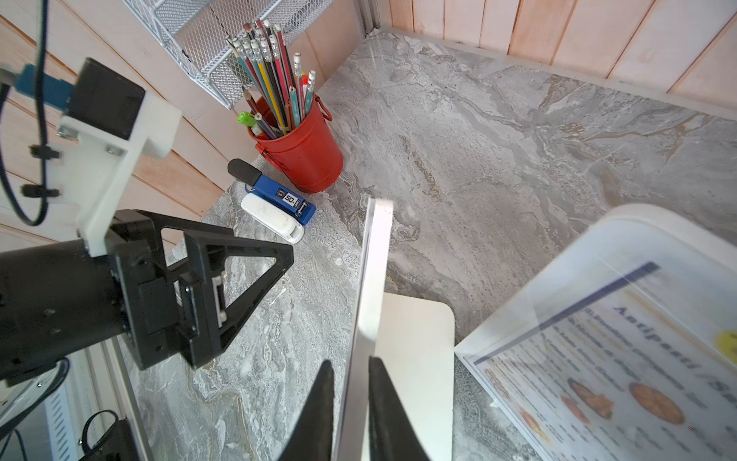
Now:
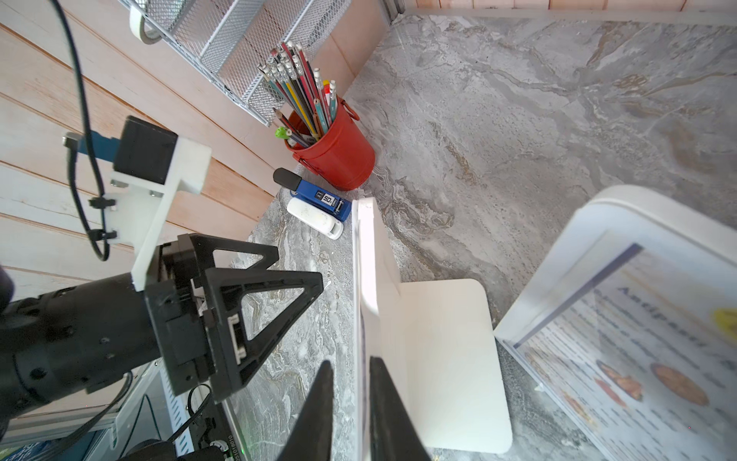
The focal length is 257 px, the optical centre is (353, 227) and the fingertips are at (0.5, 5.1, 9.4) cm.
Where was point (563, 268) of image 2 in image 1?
[557, 284]
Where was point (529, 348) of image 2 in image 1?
[492, 365]
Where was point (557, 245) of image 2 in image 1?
[557, 261]
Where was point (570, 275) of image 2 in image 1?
[563, 292]
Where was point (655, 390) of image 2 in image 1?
[627, 409]
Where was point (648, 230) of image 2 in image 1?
[671, 249]
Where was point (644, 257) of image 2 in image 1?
[655, 277]
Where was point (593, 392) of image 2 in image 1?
[555, 409]
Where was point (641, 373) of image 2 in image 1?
[617, 391]
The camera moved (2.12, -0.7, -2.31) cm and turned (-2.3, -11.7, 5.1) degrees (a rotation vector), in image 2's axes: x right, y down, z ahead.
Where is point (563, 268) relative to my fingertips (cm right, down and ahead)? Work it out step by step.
In image 1: (557, 284)
Lens distortion: small
With the camera's turn undone = (557, 284) rotated by (2.3, 11.7, -5.1) degrees = (664, 260)
Parallax in x = 664 - 563 = 101 px
Pixels from centre = 664 - 353 = 311 px
Depth = (focal length * move right - pixels from centre * move ahead) / parallax = (257 * 2.12 - 311 * (-2.31)) / 101 = (544.84 - (-718.41)) / 101 = 1263.25 / 101 = 12.5 cm
Right of the camera = (x - centre x) * depth / focal length = (563 - 353) * 12.5 / 257 = 10.2 cm
Down from the camera = (y - centre y) * depth / focal length = (268 - 227) * 12.5 / 257 = 2.0 cm
Offset = (right, down, depth) - fingertips = (10.2, 2.0, 12.5) - (0.5, 5.1, 9.4) = (9.7, -3.1, 3.1) cm
Would closing now pinch that exact spot? no
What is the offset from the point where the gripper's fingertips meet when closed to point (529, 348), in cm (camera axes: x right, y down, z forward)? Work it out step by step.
In image 1: (492, 365)
Lens distortion: small
With the camera's turn undone = (492, 365) rotated by (2.3, 11.7, -5.1) degrees = (579, 355)
Parallax in x = 579 - 529 = 50 px
Pixels from centre = 579 - 353 = 226 px
Depth = (focal length * move right - pixels from centre * move ahead) / parallax = (257 * 2.12 - 226 * (-2.31)) / 50 = (544.84 - (-522.06)) / 50 = 1066.9 / 50 = 21.3 cm
Right of the camera: about 14.6 cm
Down from the camera: about 9.4 cm
Offset = (right, down, depth) - fingertips = (14.6, 9.4, 21.3) - (0.5, 5.1, 9.4) = (14.1, 4.3, 11.9) cm
Would closing now pinch that exact spot? no
